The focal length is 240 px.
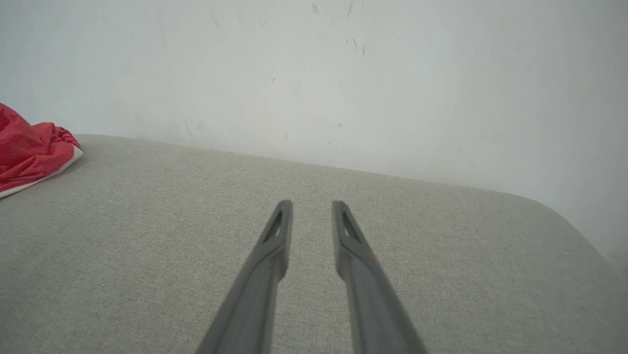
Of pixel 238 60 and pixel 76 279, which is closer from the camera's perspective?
pixel 76 279

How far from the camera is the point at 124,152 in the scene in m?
0.447

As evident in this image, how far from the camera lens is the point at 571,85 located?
0.402 meters

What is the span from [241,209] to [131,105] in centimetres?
53.9

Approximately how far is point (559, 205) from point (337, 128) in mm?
539

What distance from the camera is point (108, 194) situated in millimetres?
329

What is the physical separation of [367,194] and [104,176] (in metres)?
0.413

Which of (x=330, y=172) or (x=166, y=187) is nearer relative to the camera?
(x=166, y=187)

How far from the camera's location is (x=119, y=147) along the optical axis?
0.467 meters

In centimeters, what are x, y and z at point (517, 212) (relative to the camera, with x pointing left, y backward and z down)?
(-32.8, -38.0, 2.9)

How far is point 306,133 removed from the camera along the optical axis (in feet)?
1.842

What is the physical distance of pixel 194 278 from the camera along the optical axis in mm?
236

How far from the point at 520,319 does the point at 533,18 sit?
0.452 metres

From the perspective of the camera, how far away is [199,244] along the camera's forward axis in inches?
10.56

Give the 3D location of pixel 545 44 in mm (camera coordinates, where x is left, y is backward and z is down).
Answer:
(-386, -378, -249)

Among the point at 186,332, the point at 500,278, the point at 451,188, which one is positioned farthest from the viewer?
the point at 451,188

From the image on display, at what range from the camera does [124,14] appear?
0.484 metres
